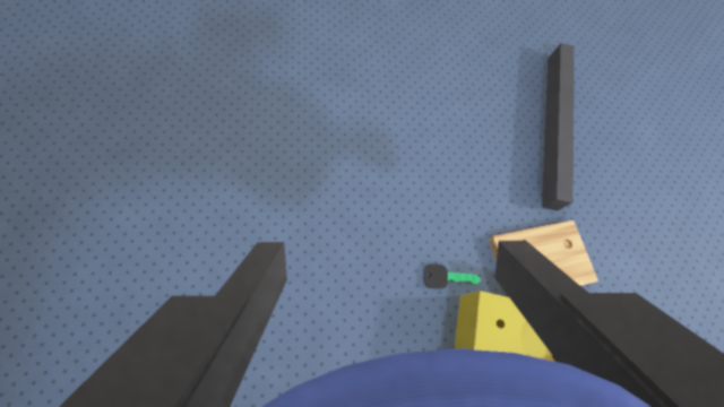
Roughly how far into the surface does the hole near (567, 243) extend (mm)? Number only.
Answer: 4
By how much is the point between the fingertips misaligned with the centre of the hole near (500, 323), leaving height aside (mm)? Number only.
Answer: 98
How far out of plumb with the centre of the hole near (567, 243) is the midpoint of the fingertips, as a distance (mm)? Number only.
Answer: 181
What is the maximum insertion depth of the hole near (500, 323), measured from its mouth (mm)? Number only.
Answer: 11
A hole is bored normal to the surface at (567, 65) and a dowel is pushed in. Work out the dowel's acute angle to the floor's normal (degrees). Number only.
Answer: 0
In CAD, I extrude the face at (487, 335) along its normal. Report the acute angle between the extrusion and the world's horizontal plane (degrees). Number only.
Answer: 90
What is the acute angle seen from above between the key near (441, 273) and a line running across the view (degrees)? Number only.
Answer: 4
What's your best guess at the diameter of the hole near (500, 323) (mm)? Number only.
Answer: 6
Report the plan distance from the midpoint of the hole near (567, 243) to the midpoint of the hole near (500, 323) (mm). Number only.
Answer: 104
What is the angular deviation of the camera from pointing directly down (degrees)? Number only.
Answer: 20
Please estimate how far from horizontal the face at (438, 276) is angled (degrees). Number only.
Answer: 0
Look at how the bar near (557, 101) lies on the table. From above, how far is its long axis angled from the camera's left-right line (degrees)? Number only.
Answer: 78
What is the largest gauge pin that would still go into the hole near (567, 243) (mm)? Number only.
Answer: 9
